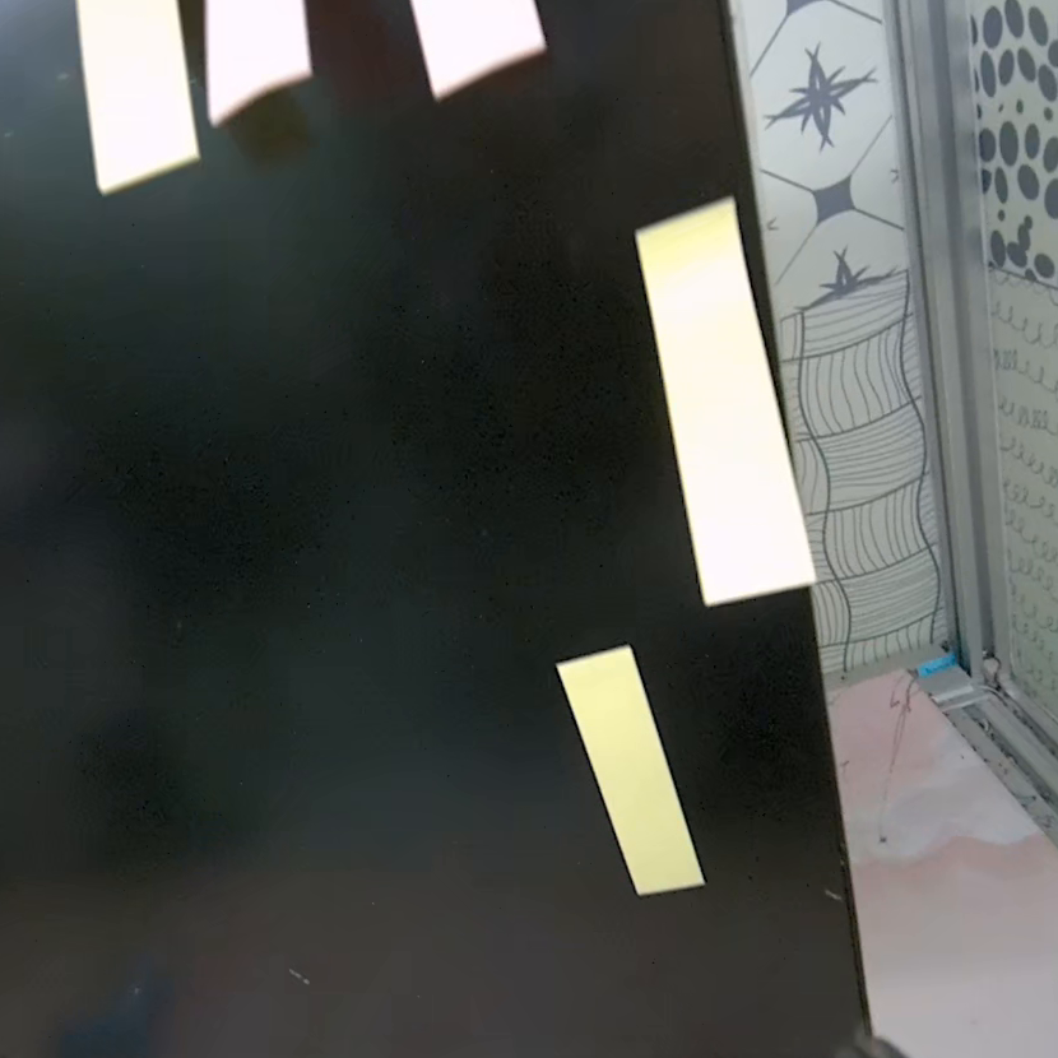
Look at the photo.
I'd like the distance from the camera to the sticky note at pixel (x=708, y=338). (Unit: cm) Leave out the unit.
17
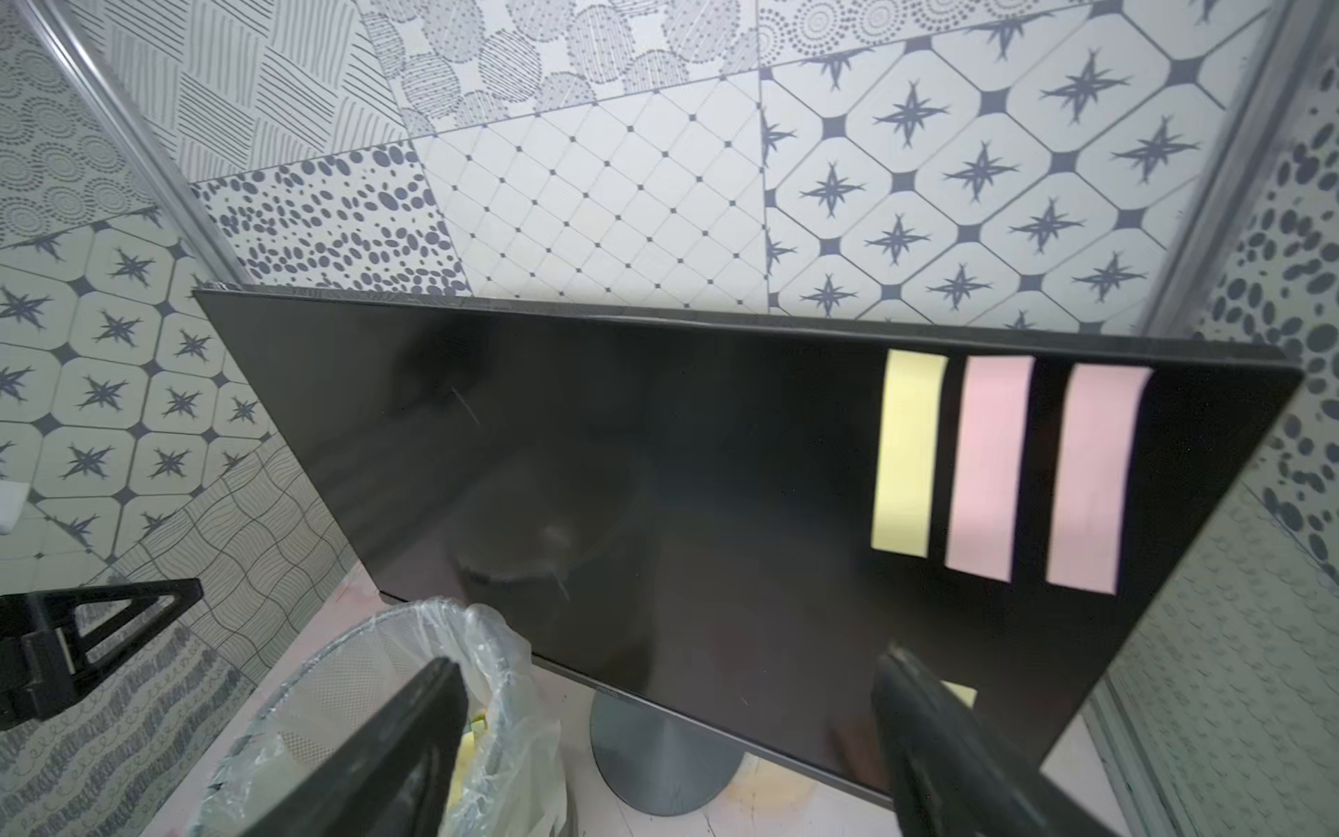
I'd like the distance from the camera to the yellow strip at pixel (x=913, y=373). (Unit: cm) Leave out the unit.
18
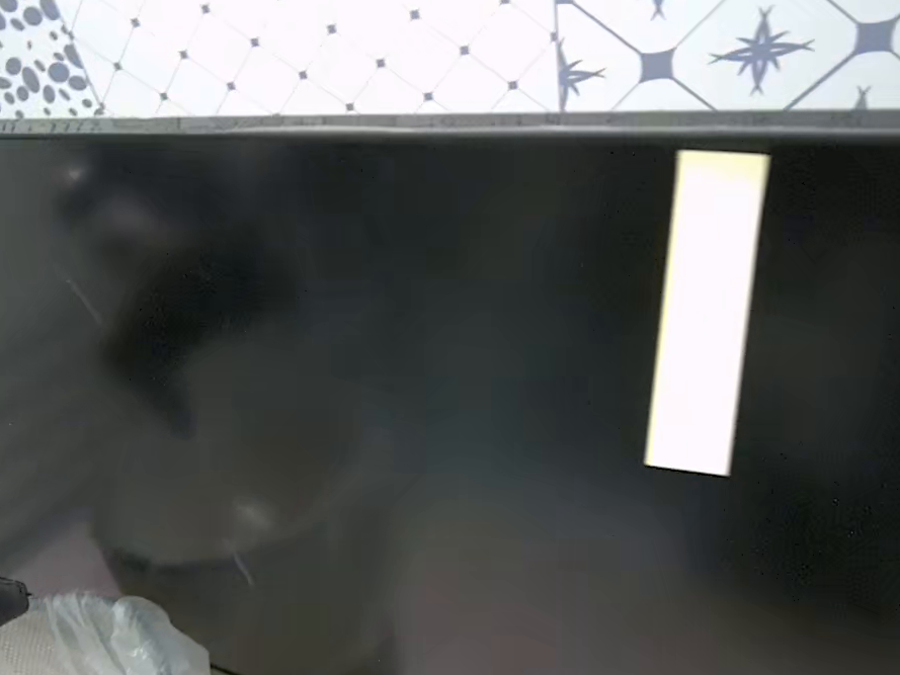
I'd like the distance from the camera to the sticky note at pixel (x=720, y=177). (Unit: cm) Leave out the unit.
16
